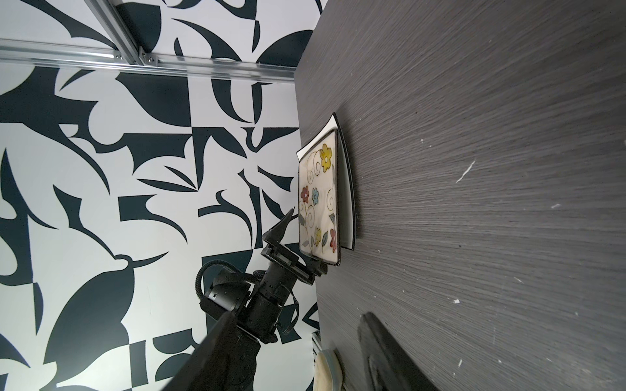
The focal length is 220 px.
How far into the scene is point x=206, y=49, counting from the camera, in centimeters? 54.8
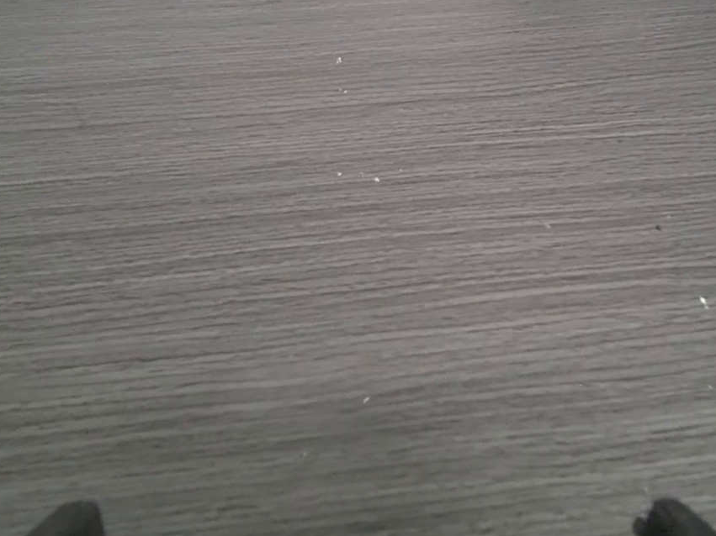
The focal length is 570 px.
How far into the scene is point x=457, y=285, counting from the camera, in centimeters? 19.5
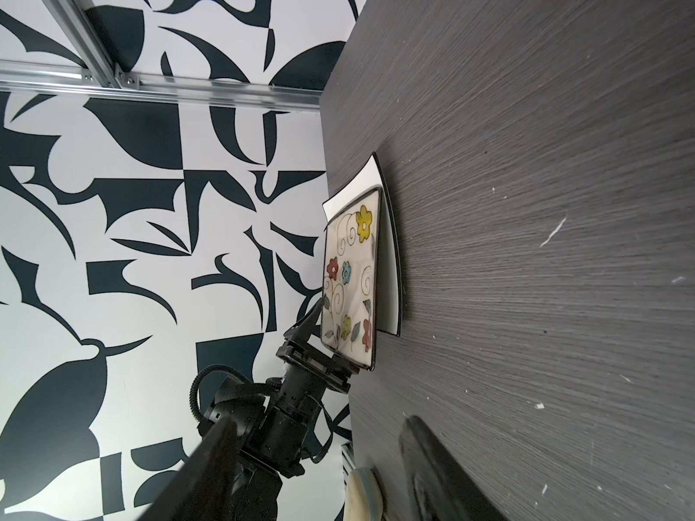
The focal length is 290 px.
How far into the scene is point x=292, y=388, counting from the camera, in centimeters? 36.9
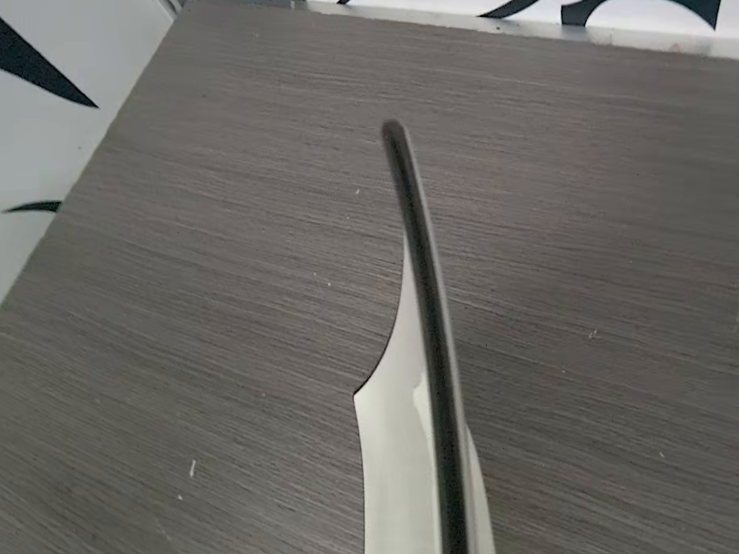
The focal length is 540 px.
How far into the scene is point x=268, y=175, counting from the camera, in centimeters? 46.4
